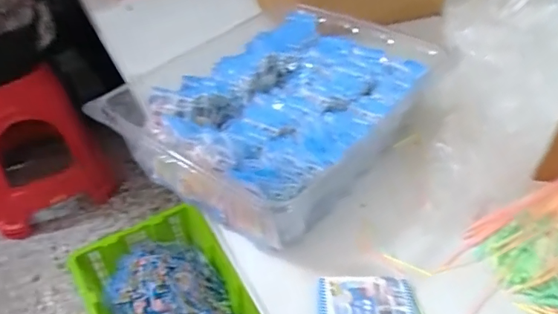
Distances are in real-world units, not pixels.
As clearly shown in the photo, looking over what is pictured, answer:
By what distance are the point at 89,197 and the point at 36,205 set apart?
0.489ft

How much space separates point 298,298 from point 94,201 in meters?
1.05

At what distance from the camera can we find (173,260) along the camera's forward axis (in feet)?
4.05

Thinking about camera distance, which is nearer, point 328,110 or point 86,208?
point 328,110

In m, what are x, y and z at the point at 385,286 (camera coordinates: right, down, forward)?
(0.126, 0.152, 0.540)

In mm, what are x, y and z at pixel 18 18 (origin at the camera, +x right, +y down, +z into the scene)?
(-619, -327, 1139)

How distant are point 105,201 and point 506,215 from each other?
1.22 metres

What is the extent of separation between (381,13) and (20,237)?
1.19 meters

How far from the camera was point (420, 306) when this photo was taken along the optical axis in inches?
21.08

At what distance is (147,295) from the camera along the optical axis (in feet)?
3.78

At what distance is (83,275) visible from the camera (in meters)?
1.14

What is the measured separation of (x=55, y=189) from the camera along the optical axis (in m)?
1.41

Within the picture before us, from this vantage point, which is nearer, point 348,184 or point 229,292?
point 348,184

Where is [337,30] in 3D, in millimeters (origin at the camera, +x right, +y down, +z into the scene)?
(100, -213, 800)

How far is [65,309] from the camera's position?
1.25 metres

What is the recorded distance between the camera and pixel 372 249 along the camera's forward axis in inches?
24.37

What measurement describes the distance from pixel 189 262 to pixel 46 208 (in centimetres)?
51.4

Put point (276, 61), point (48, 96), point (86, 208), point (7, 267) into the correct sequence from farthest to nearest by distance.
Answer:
point (86, 208)
point (7, 267)
point (48, 96)
point (276, 61)

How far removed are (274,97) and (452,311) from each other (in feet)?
1.27

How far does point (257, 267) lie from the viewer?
646 millimetres

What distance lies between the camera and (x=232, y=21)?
1.27 meters

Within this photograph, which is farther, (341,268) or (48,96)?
(48,96)

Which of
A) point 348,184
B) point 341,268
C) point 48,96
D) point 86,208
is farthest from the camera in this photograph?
point 86,208
